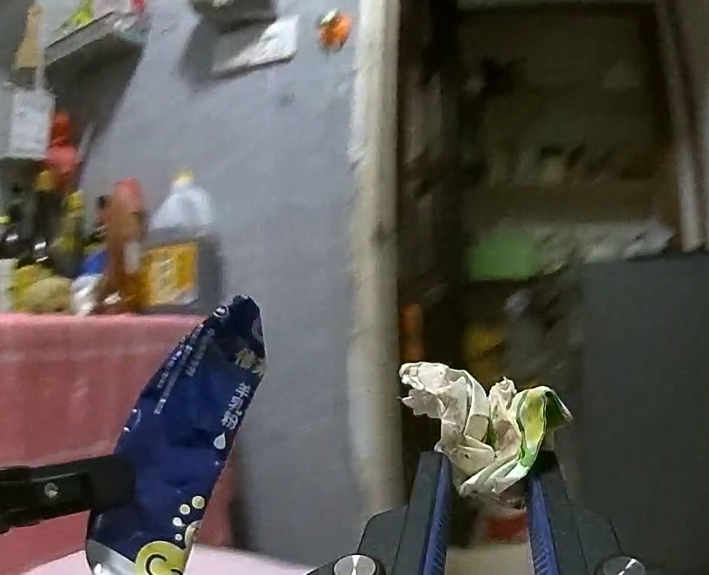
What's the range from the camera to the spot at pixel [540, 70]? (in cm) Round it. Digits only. 201
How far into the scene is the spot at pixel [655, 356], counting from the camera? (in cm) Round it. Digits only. 98
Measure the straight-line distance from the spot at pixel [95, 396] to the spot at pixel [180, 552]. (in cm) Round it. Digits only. 45
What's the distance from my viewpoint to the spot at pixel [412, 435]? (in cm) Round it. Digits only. 91
